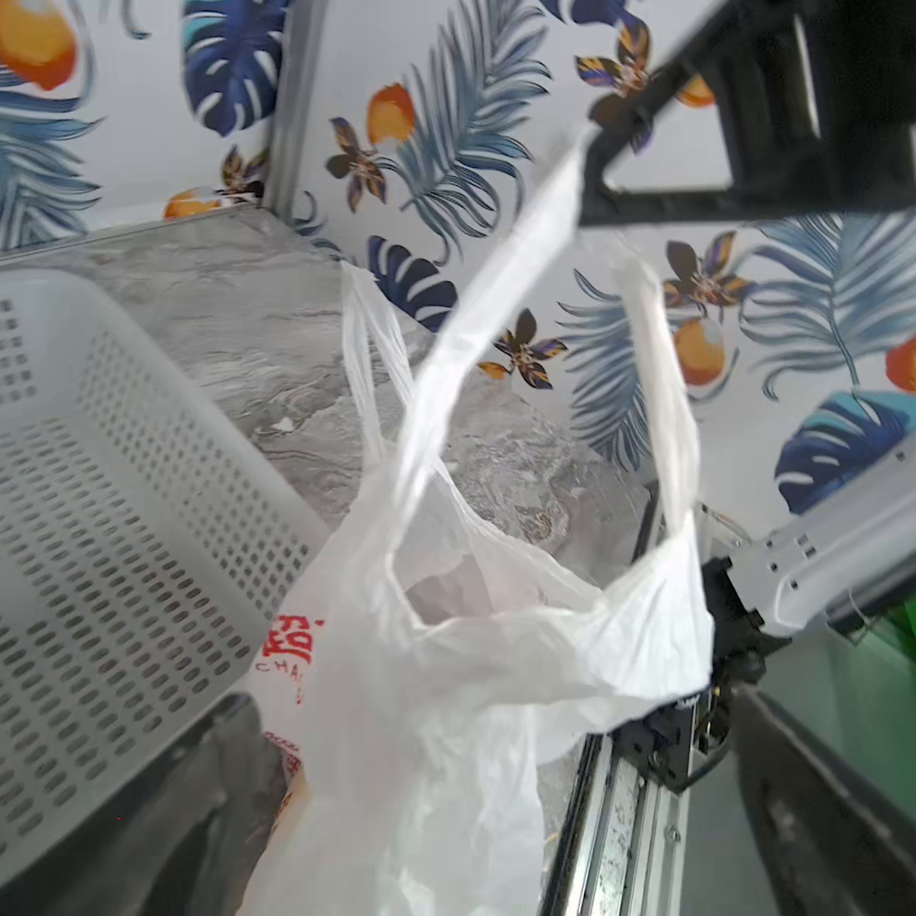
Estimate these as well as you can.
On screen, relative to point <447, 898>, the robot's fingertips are higher.
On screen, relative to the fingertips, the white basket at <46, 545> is higher.
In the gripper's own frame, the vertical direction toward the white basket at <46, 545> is down.
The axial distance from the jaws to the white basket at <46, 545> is 0.227 metres.
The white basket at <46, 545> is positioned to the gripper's left.
